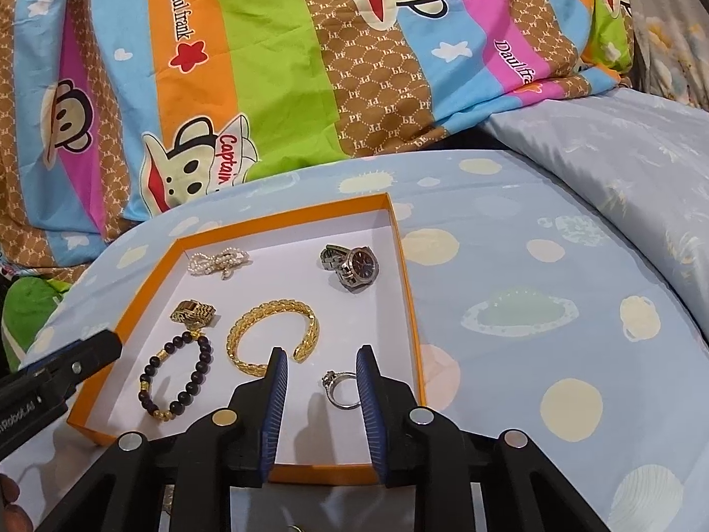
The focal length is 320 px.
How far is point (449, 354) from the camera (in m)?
0.152
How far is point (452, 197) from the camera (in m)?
0.270
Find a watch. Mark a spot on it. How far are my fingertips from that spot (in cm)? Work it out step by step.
Where the fingertips would meet: pixel (324, 367), depth ≈ 12.9 cm
Watch: pixel (357, 267), depth ≈ 20.6 cm
Ahead = object depth - fingertip depth = 20.6 - 12.9 = 7.7 cm
Right of the fingertips ≈ 2.3 cm
Down from the fingertips ≈ -4.5 cm
Straight-line distance = √(ahead² + right² + down²) = √(7.7² + 2.3² + (-4.5)²) = 9.2 cm
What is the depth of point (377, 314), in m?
0.188
